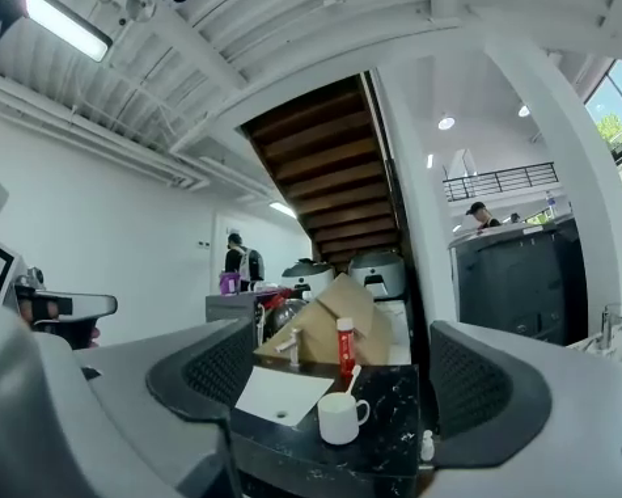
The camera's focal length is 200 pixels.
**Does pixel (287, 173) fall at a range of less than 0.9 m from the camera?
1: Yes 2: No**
2: No

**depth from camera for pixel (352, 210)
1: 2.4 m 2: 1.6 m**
1: 2.4 m

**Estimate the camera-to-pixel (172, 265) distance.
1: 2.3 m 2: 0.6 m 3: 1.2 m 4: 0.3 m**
1: 2.3 m

